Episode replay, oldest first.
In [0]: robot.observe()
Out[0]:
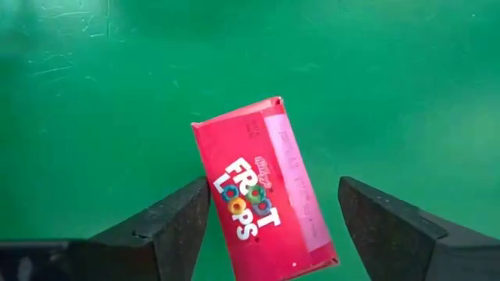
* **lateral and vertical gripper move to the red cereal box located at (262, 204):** Left: 0.6 cm / down: 0.1 cm
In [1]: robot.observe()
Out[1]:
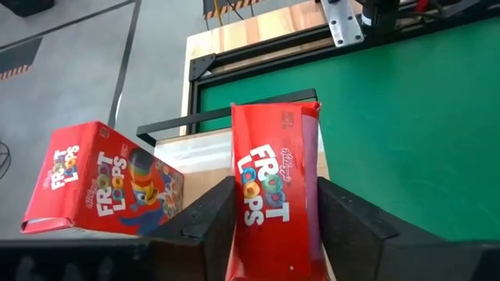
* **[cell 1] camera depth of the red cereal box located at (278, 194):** 9.4 cm
